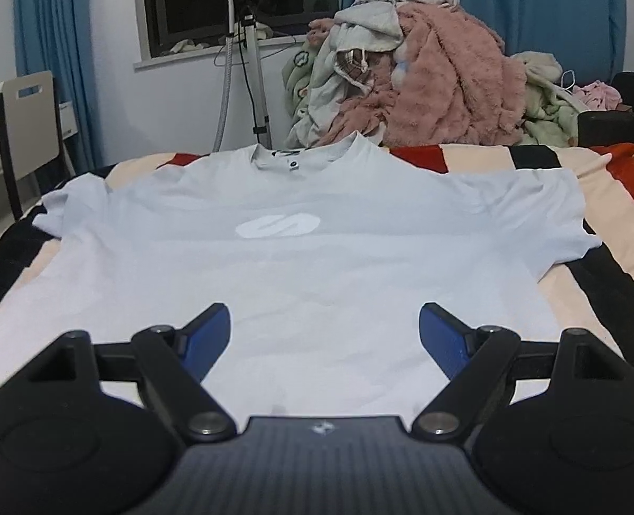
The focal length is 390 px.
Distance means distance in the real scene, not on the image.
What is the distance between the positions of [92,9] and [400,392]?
2157 mm

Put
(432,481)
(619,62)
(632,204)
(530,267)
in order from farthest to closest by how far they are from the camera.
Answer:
(619,62) → (632,204) → (530,267) → (432,481)

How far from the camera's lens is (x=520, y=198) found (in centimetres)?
49.0

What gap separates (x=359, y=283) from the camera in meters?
0.370

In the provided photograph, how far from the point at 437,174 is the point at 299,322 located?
1.091 feet

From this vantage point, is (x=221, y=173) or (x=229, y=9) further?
(x=229, y=9)

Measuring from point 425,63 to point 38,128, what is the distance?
1388 millimetres

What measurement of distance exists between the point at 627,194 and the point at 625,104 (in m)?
1.353

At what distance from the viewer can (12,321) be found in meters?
0.328

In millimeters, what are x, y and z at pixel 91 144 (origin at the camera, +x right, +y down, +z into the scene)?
(-1196, -565, 1762)

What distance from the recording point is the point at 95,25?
1500mm

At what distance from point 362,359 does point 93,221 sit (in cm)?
41.2

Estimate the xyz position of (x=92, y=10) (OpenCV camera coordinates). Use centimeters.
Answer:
(-116.3, -121.5, 145.6)

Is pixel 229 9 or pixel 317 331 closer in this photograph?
pixel 317 331

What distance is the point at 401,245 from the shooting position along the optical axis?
0.421 m

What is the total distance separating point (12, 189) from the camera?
3.473 feet

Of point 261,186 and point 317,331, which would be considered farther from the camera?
point 261,186

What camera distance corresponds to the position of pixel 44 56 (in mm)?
1449

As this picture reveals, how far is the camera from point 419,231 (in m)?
0.442

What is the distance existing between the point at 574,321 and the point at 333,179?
0.389 metres

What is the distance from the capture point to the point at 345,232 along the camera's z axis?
17.70 inches

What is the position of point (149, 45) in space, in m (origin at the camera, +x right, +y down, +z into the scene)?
(-0.845, -1.028, 1.608)

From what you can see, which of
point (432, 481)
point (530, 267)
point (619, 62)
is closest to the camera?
point (432, 481)
